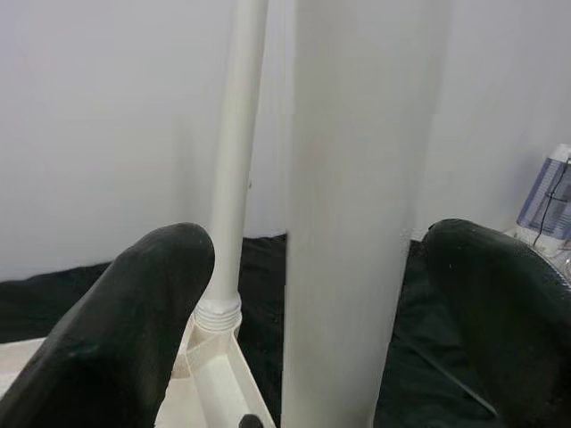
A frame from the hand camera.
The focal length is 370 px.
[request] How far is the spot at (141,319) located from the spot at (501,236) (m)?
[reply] 0.076 m
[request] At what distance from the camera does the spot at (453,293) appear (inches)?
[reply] 3.4 in
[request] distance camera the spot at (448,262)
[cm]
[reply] 8.7 cm
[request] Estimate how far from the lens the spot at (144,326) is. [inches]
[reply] 2.4 in
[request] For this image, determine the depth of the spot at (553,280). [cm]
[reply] 6.6 cm
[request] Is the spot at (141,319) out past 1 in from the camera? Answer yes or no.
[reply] Yes
